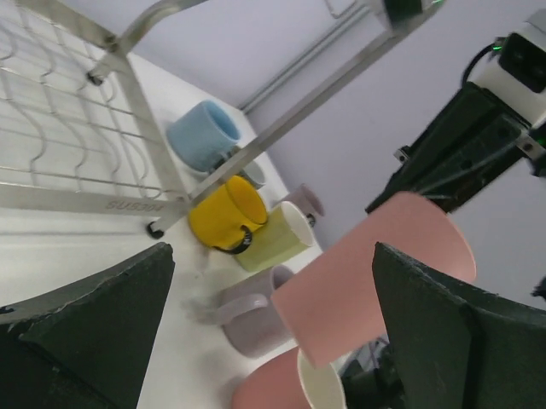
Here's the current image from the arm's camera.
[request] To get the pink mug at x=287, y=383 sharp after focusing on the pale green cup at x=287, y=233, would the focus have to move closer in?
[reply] Yes
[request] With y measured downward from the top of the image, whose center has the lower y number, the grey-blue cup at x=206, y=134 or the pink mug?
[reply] The grey-blue cup
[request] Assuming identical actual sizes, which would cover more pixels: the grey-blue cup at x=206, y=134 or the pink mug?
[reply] The pink mug
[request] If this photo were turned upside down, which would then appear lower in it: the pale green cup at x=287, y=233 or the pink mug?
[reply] The pale green cup
